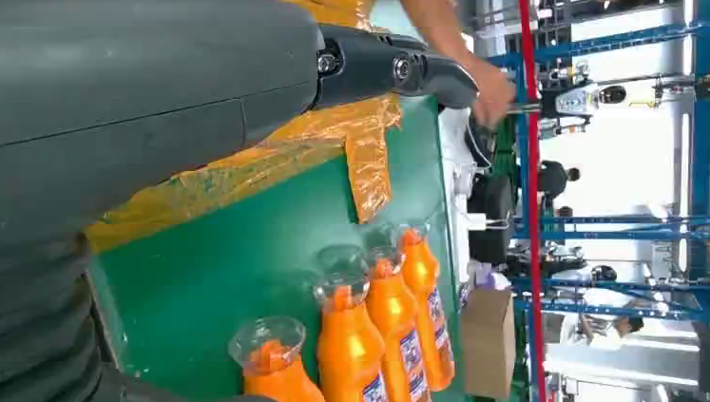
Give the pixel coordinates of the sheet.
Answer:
(243,171)

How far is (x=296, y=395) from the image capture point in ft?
1.130

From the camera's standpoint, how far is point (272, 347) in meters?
0.343

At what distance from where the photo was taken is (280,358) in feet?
1.102

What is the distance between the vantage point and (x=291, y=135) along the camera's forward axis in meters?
0.441

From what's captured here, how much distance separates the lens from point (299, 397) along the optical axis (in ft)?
1.138
